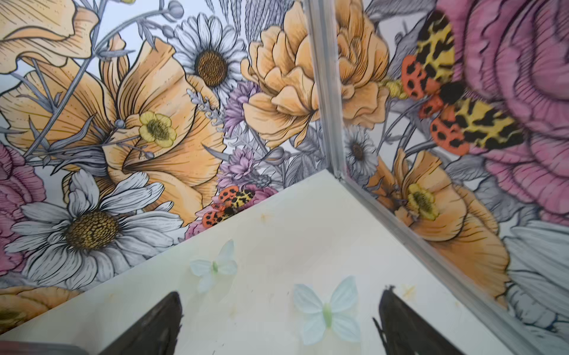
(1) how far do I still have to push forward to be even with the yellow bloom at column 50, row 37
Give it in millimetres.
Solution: Approx. 258 millimetres
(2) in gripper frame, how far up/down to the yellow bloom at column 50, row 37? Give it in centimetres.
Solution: 13.5 centimetres up
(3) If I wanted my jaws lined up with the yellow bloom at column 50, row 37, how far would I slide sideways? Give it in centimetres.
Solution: 31.0 centimetres left
